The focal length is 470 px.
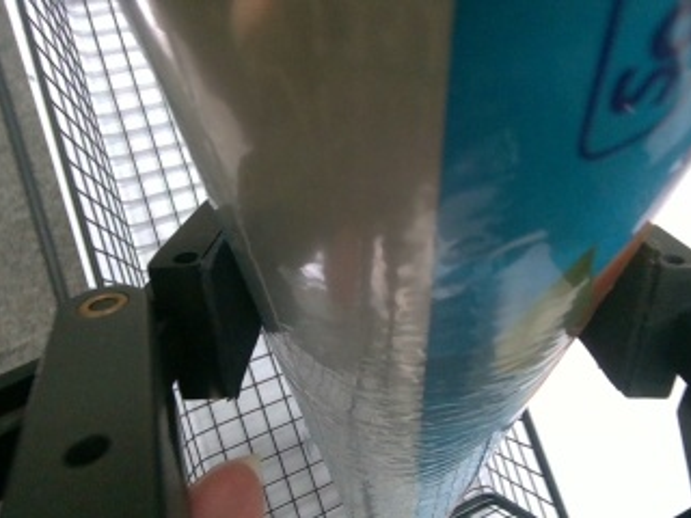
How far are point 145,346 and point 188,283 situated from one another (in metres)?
0.013

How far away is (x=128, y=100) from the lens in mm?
270

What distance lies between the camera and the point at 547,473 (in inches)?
10.72

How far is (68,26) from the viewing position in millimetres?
270

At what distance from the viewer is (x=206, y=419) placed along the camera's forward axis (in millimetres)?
246

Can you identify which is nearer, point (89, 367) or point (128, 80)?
point (89, 367)

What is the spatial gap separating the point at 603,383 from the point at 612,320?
246mm

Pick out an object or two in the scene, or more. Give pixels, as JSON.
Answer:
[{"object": "roll", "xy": [402, 249]}]

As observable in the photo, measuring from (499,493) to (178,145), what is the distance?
272 millimetres

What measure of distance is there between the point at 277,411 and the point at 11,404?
188 mm

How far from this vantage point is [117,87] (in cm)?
27.0

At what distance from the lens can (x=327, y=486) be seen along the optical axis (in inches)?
9.90

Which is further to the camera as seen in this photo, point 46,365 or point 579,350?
point 579,350

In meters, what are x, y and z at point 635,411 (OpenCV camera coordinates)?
(0.191, 0.100, 0.291)

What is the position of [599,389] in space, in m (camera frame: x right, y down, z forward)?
(0.165, 0.085, 0.290)

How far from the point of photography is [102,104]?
0.876 feet

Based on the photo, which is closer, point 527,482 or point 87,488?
point 87,488

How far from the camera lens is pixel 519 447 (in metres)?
0.274
